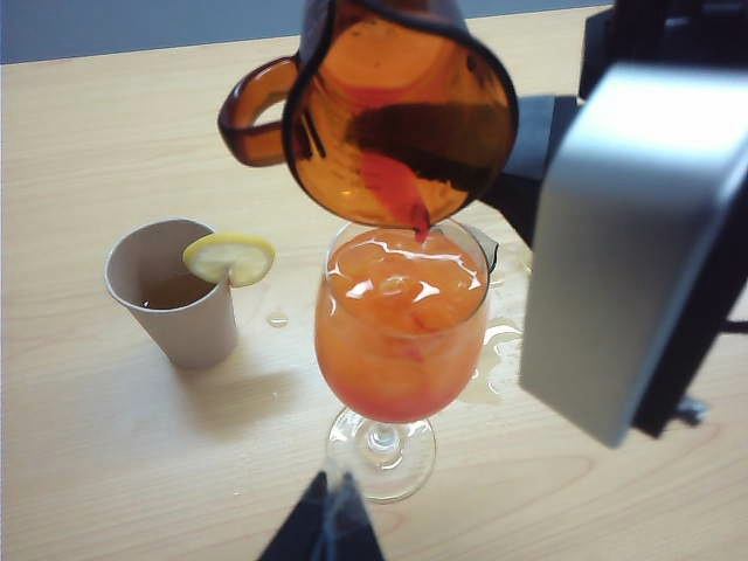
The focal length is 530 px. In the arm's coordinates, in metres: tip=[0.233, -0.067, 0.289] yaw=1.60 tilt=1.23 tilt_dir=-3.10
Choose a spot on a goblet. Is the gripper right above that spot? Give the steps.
Goblet: at (397, 316)
Spot straight below the gripper: below the picture
Offset right in the picture ~ 0.013 m
Offset up in the picture ~ 0.090 m
Picture right, in the arm's axes = (cos(yaw), sin(yaw)) = (cos(1.60), sin(1.60)) = (-0.029, 1.000)
Picture up, in the arm's axes = (-sin(yaw), cos(yaw)) = (-1.000, -0.029)
Move = offset right * picture right + offset up * picture up = 0.013 * (-0.029, 1.000) + 0.090 * (-1.000, -0.029) = (-0.090, 0.010) m
Target = tip + move = (0.233, -0.067) + (-0.090, 0.010) = (0.143, -0.057) m
Length of the move = sqrt((-0.090)**2 + 0.010**2) = 0.091 m
Lined up (within 0.02 m)? 0.091 >= 0.02, so no
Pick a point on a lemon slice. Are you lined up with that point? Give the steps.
Lemon slice: at (230, 254)
Spot straight below the gripper: below the picture
Offset right in the picture ~ -0.088 m
Offset up in the picture ~ 0.190 m
Picture right, in the arm's axes = (cos(yaw), sin(yaw)) = (cos(1.60), sin(1.60)) = (-0.029, 1.000)
Picture up, in the arm's axes = (-sin(yaw), cos(yaw)) = (-1.000, -0.029)
Move = offset right * picture right + offset up * picture up = -0.088 * (-0.029, 1.000) + 0.190 * (-1.000, -0.029) = (-0.187, -0.094) m
Target = tip + move = (0.233, -0.067) + (-0.187, -0.094) = (0.046, -0.161) m
Length of the move = sqrt((-0.187)**2 + (-0.094)**2) = 0.209 m
Lined up (within 0.02 m)? 0.209 >= 0.02, so no
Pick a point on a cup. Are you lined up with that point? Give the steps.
Cup: at (397, 110)
Spot straight below the gripper: below the picture
Offset right in the picture ~ 0.011 m
Offset up in the picture ~ 0.096 m
Picture right, in the arm's axes = (cos(yaw), sin(yaw)) = (cos(1.60), sin(1.60)) = (-0.029, 1.000)
Picture up, in the arm's axes = (-sin(yaw), cos(yaw)) = (-1.000, -0.029)
Move = offset right * picture right + offset up * picture up = 0.011 * (-0.029, 1.000) + 0.096 * (-1.000, -0.029) = (-0.096, 0.008) m
Target = tip + move = (0.233, -0.067) + (-0.096, 0.008) = (0.137, -0.059) m
Length of the move = sqrt((-0.096)**2 + 0.008**2) = 0.096 m
Lined up (within 0.02 m)? 0.096 >= 0.02, so no
